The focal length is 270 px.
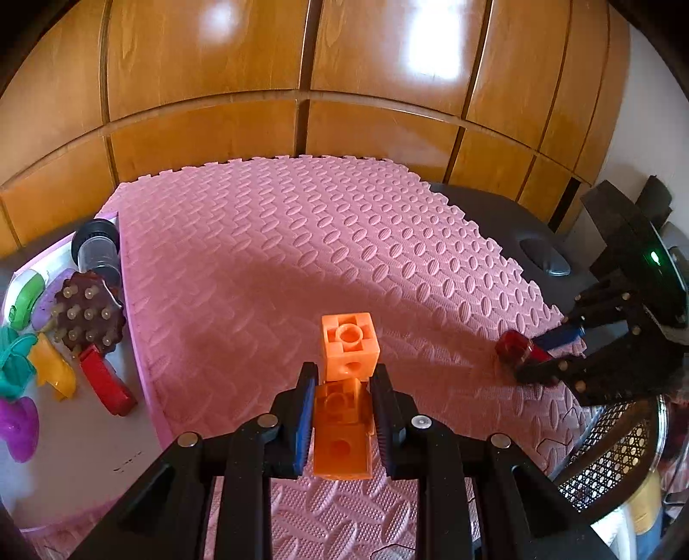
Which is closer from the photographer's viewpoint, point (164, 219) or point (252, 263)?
point (252, 263)

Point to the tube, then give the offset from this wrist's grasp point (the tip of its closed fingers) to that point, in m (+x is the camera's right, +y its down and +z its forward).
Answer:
[515,347], offset (0.138, 0.003, 0.047)

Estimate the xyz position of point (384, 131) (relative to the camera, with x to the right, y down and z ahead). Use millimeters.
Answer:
(88, -357, 473)

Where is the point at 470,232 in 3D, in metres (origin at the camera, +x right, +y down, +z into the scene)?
(0.184, -0.099, 0.342)

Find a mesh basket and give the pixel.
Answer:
(612, 457)

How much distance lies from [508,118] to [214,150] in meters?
0.743

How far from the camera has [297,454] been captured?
0.217ft

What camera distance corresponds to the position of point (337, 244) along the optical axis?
267 mm

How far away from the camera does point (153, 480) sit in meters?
0.044

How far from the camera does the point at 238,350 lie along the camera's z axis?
0.167m

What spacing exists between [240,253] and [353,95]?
0.403m

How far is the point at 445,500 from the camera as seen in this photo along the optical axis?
0.143 feet

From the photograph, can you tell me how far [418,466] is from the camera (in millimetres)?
63

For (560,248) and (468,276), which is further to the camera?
(560,248)

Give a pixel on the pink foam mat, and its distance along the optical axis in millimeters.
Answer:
(276,259), 237 millimeters

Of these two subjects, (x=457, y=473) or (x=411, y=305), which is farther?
(x=411, y=305)

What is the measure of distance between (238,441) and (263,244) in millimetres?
215

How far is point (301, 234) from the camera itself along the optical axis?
0.270 meters

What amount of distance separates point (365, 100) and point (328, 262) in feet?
1.310

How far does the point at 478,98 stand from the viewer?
44.5 cm

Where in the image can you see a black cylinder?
(97,248)
